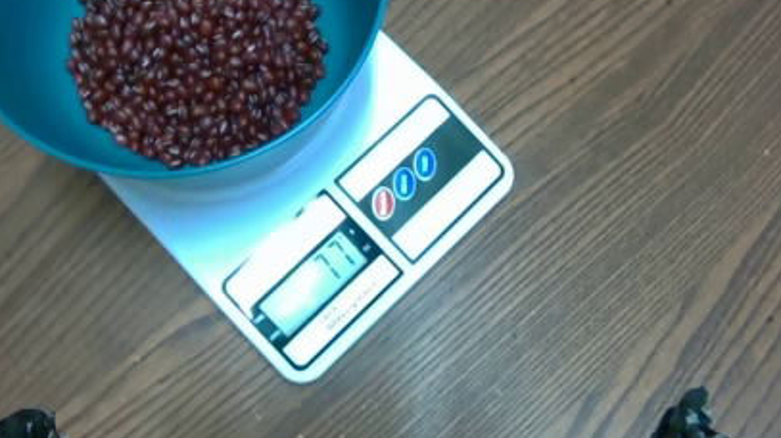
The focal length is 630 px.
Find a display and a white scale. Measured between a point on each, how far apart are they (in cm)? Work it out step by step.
Display: pixel (331, 266), depth ≈ 29.7 cm
White scale: pixel (306, 233), depth ≈ 29.8 cm
Gap across the image ≈ 2.0 cm
Depth gap = 29.8 - 29.7 = 0.1 cm
Straight-line distance = √(gap across the image² + depth gap²) = √(2.0² + 0.1²) = 2.0 cm
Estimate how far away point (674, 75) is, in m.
0.343
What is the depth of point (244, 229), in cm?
29.6
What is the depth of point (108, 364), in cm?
30.1
